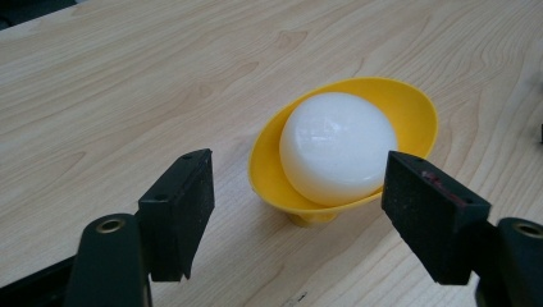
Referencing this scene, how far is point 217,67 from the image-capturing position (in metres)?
0.258

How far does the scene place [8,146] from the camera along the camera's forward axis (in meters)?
0.209

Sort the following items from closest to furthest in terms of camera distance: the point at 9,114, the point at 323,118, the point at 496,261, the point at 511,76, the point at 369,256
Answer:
the point at 496,261 < the point at 323,118 < the point at 369,256 < the point at 9,114 < the point at 511,76

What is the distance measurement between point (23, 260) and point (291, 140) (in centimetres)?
18.2

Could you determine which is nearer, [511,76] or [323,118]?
[323,118]

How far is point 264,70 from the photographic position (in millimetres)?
258

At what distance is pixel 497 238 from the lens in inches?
2.49

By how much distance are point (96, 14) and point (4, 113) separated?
0.133 metres

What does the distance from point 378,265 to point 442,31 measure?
0.860 ft

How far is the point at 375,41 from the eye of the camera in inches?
11.18

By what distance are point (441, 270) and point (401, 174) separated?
0.030 meters

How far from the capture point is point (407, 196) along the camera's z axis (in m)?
0.086

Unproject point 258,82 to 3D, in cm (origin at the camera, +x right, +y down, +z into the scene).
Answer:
(-1.2, -6.4, 25.1)

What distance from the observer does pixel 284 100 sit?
24.2 cm

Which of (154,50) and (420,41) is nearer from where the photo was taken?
(154,50)

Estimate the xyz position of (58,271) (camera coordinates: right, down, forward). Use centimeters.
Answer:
(-4.6, 2.6, 6.0)

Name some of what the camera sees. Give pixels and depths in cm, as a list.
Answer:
- white ball (340, 154): 14.5 cm
- small yellow bowl (411, 108): 18.3 cm

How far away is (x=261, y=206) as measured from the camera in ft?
0.644
